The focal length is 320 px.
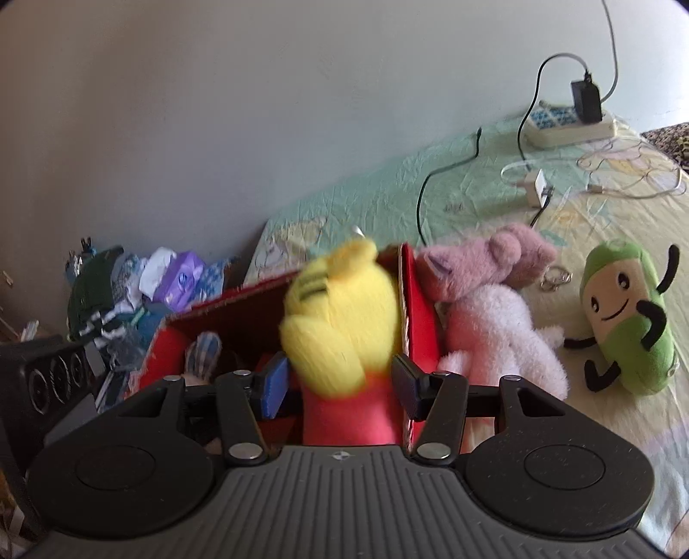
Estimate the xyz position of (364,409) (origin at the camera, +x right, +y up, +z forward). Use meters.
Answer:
(0.009, -0.057, 0.133)

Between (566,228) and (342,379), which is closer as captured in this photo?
(342,379)

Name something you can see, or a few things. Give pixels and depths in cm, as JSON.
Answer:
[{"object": "open red box", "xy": [414, 310], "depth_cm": 18.5}, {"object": "pale green bedsheet", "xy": [379, 189], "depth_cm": 55.2}, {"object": "pink-and-white plush", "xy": [495, 310], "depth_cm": 21.9}, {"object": "power strip", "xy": [569, 125], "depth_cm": 36.6}]

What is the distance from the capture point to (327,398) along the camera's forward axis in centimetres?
14.5

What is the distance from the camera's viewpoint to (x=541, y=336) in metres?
0.207

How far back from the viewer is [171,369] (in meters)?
0.316

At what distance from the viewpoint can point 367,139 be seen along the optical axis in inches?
22.54

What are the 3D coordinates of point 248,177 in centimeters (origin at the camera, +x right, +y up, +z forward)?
(-20.0, 21.4, 63.6)

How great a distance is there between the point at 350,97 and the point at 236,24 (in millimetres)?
256

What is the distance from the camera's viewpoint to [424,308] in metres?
0.216

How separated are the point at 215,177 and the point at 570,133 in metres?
0.685

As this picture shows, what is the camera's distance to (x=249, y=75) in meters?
0.482

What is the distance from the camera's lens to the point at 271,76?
1.592 ft

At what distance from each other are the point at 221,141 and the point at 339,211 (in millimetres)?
288

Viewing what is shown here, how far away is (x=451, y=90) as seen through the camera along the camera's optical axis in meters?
0.489

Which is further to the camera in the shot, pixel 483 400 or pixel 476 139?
pixel 476 139

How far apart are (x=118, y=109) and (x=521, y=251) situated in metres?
0.770

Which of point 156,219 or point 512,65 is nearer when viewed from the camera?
point 512,65
